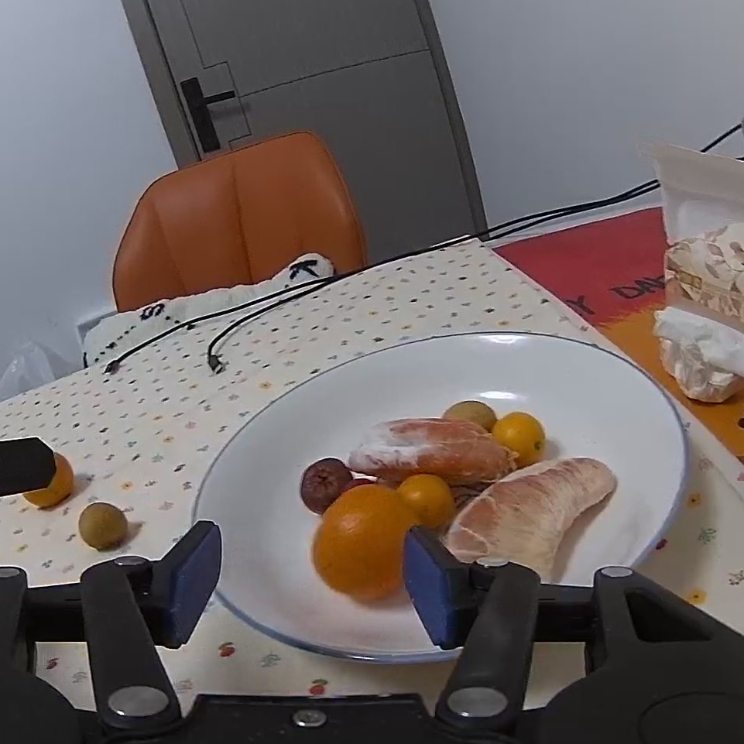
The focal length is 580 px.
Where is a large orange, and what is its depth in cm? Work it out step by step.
Location: (359, 540)
Edges: (350, 596), (374, 484)
Size in pixels = sqrt((374 - 350)^2 + (596 - 484)^2) = 115 px
True size: about 4.3 cm
Distance = focal length * true size / size in pixels = 580 * 4.3 / 115 = 21.7 cm
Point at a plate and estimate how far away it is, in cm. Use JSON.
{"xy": [595, 404], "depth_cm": 24.6}
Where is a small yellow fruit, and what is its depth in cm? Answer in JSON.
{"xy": [518, 432], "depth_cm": 24.5}
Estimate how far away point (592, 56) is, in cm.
87.4
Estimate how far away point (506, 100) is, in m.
1.303
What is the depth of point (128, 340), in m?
0.937
